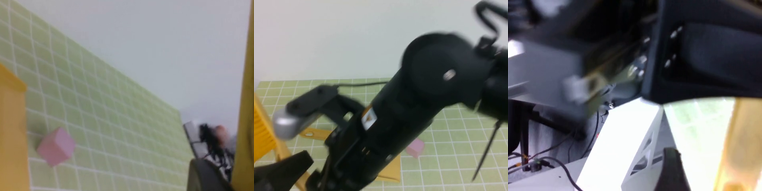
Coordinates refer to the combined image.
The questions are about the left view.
Input: Does the block @ (x=55, y=145) sit beyond the 60 centimetres mark from the camera? (Y/N)
Output: N
Input: Please verify whether the lens is less than 100 centimetres from the point at (x=72, y=76). (Y/N)
Output: Y
Input: The point at (x=74, y=151) is it farther from camera than the point at (x=237, y=98)? (Y/N)
Output: N
Input: From where the camera stands, is the point at (x=148, y=67) or the point at (x=15, y=49) closer?
Output: the point at (x=15, y=49)
